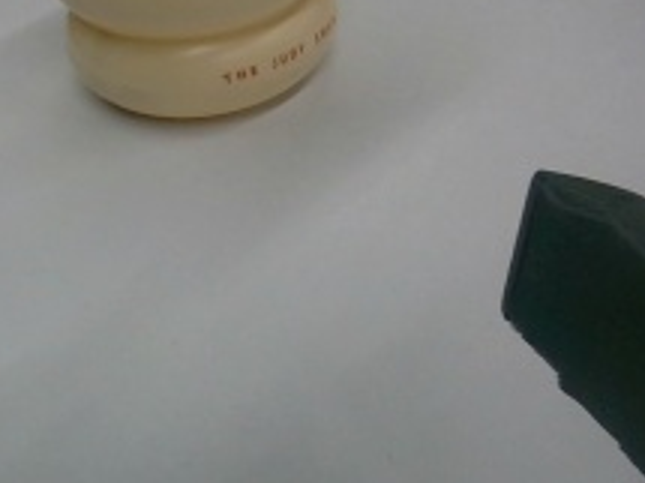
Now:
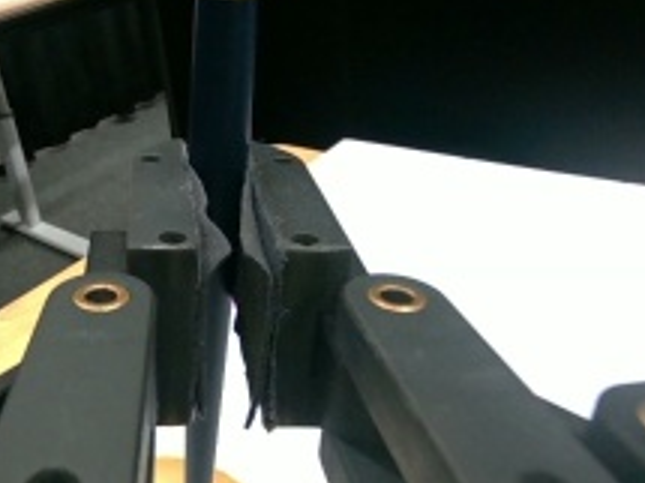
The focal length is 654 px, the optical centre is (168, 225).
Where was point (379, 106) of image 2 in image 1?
out of view
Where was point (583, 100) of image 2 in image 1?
out of view
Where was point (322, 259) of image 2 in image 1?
on the gripper
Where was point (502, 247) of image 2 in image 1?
out of view
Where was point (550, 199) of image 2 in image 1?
out of view
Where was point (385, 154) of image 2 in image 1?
out of view
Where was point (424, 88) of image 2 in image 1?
out of view
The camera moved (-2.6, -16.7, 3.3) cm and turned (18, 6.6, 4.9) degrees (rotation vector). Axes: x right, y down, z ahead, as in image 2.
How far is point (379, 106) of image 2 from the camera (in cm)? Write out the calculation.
Same point in image 1: out of view, so can't triangulate
Depth by eye ≈ 111.1 cm
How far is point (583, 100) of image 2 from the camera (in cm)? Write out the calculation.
Same point in image 1: out of view, so can't triangulate
Depth by eye ≈ 80.8 cm
